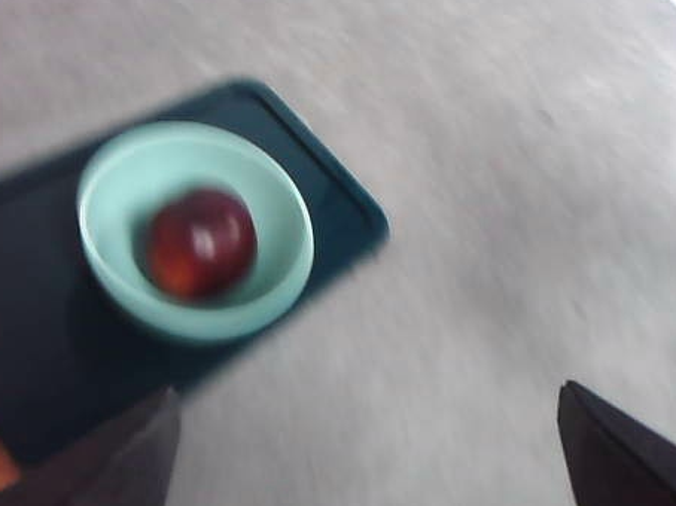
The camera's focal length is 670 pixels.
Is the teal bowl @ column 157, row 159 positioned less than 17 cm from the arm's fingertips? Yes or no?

no

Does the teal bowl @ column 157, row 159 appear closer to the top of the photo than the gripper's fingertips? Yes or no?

yes

